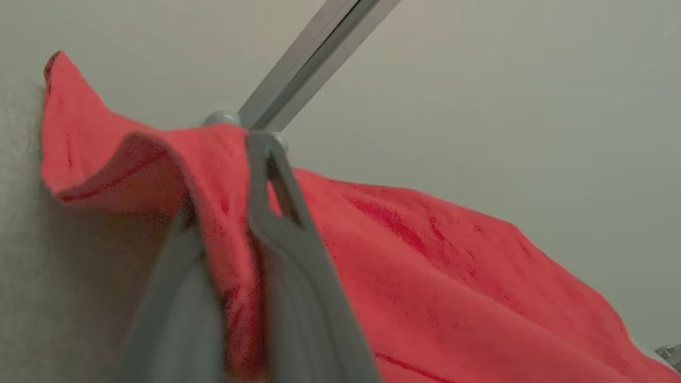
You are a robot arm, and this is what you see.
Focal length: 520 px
the spot at (327, 166) depth (from camera) ... 26.5 inches.
camera depth of the spot at (208, 35) ... 19.8 inches.
the spot at (136, 95) range from camera ... 20.9 inches.
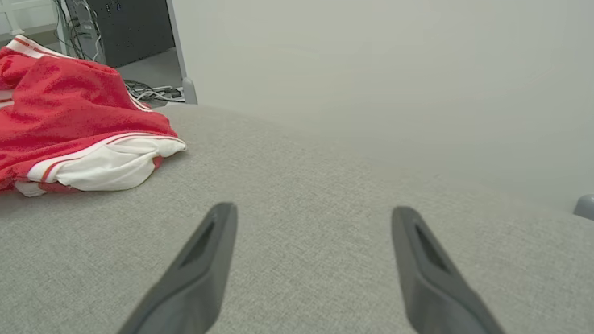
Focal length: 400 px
the spot at (235, 163) depth (from camera) ... 16.5 inches.
camera depth of the spot at (243, 318) ... 9.3 inches.
the spot at (209, 234) range from camera ... 3.8 inches.
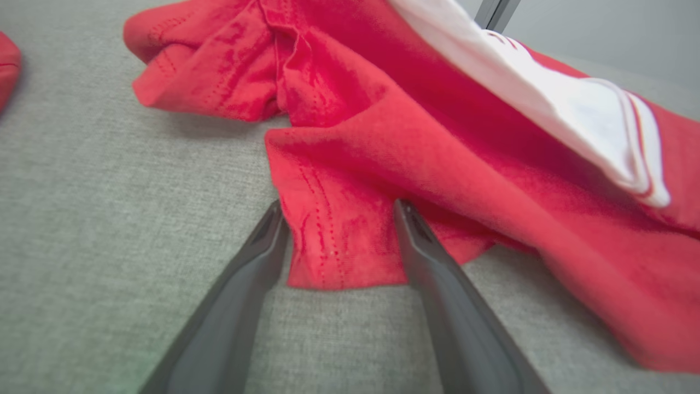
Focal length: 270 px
the spot at (363, 119) depth (from camera) ... 3.5 inches.
camera depth of the spot at (288, 262) ... 3.5 inches.
the spot at (493, 291) range from camera ... 3.6 inches.
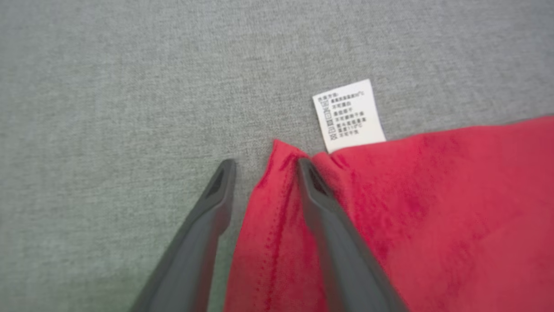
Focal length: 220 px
the spot at (476, 299) depth (from camera) ... 3.4 inches.
camera depth of the spot at (195, 246) ... 2.5 inches.
the spot at (31, 166) range from camera ... 3.8 inches.
